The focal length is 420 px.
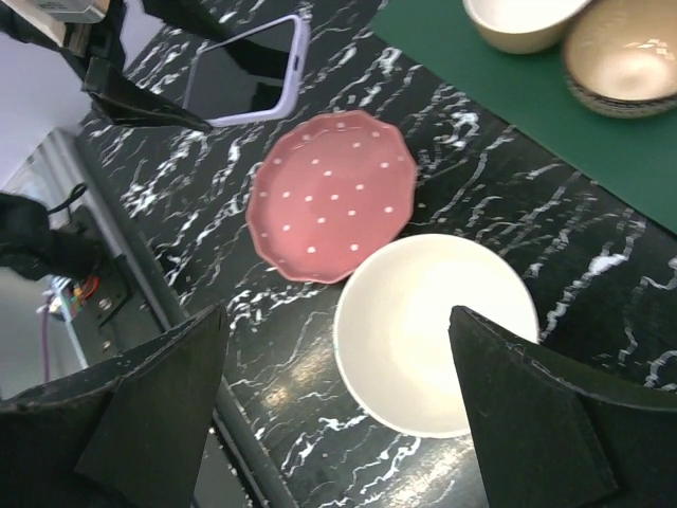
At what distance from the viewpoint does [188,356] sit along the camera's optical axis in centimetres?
11.1

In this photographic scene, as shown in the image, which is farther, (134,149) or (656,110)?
(134,149)

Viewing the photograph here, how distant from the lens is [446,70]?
1.465 feet

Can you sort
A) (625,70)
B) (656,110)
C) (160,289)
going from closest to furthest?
1. (656,110)
2. (625,70)
3. (160,289)

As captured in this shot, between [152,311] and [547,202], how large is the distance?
0.472m

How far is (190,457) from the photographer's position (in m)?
0.112

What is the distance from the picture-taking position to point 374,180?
439 millimetres

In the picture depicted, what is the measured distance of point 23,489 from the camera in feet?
0.190

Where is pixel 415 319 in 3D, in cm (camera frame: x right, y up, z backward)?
(6.5, -5.5, -37.4)

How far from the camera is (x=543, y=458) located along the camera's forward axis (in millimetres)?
80

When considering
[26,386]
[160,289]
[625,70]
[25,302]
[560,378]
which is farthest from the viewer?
[25,302]

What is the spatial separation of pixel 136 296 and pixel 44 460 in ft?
1.758

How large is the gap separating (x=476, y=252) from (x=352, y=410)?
0.193 meters

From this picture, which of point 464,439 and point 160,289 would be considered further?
point 160,289

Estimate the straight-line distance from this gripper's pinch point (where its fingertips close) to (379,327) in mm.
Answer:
228

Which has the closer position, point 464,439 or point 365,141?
point 464,439

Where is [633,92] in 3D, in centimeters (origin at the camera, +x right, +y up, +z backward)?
(25.2, 14.4, -35.5)

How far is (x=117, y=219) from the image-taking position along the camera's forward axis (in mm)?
602

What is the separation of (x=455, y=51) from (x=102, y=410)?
1.582ft

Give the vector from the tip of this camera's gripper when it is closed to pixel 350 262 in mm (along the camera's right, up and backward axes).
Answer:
(10, 15, -276)

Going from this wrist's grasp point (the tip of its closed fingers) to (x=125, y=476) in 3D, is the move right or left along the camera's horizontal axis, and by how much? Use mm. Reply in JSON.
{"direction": "left", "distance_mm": 40}

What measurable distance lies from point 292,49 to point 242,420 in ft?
1.195

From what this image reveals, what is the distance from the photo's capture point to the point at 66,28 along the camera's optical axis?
0.254 m

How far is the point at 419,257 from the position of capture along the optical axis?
1.156 ft

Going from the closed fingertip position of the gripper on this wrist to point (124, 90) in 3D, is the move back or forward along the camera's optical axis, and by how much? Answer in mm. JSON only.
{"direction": "forward", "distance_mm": 131}

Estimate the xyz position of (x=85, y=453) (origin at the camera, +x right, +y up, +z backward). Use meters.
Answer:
(-0.042, -0.032, -0.067)

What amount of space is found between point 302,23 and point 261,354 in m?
0.320
